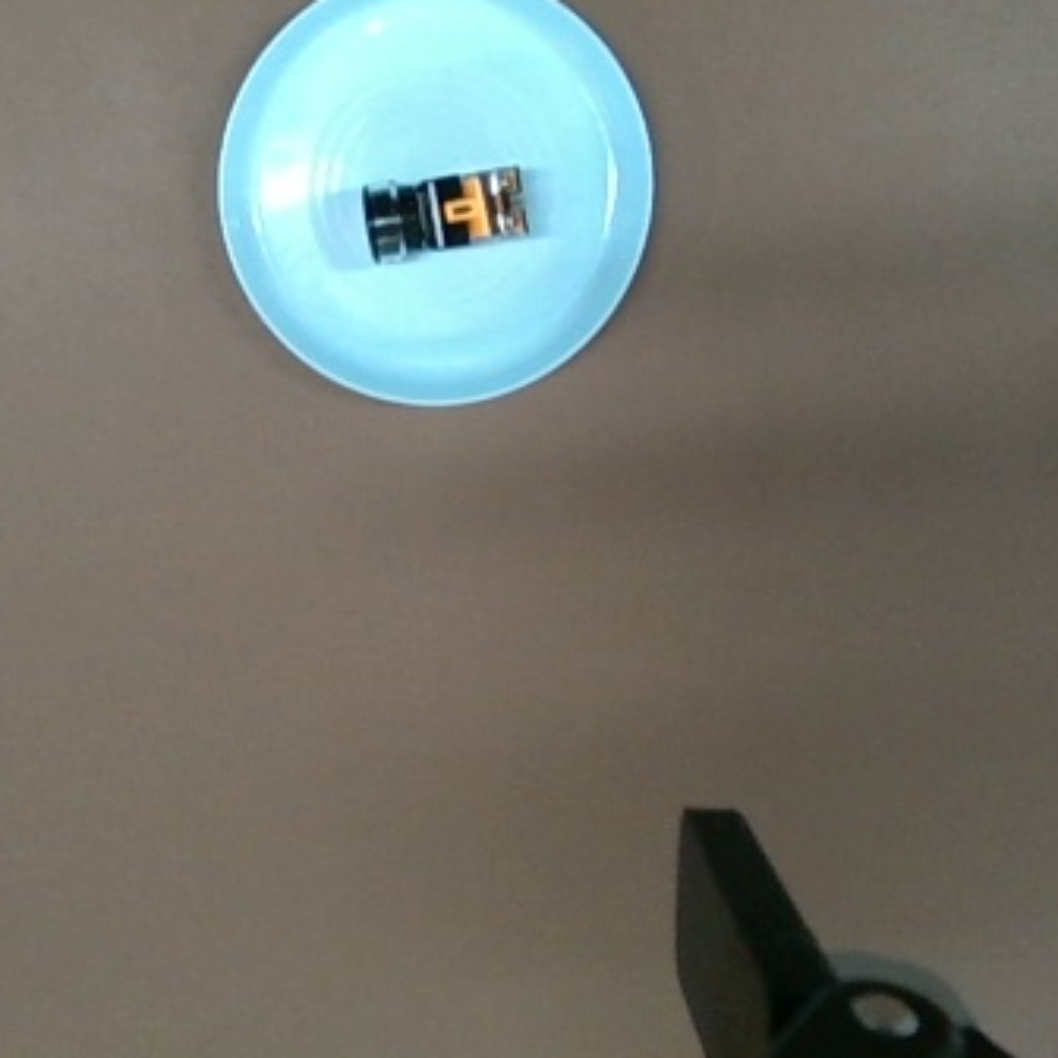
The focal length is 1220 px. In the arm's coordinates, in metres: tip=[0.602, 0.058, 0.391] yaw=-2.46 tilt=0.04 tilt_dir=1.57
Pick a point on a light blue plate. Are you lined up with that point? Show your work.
Light blue plate: pixel (426, 70)
Spot straight below the gripper: (395, 449)
Error right in the picture ≈ 0.016 m
Error up in the picture ≈ 0.166 m
Picture right, in the arm's axes = (cos(yaw), sin(yaw)) = (cos(-2.46), sin(-2.46)) = (-0.777, -0.630)
Picture up, in the arm's axes = (-sin(yaw), cos(yaw)) = (0.630, -0.777)
Move = error right · picture right + error up · picture up = 0.016 · (-0.777, -0.630) + 0.166 · (0.630, -0.777) = (0.092, -0.139) m
Goal = tip + move = (0.602, 0.058) + (0.092, -0.139) = (0.694, -0.081) m
Length of the move = √(0.092² + (-0.139)²) = 0.167 m
Lined up (within 0.02 m)? 0.167 ≥ 0.02, so no
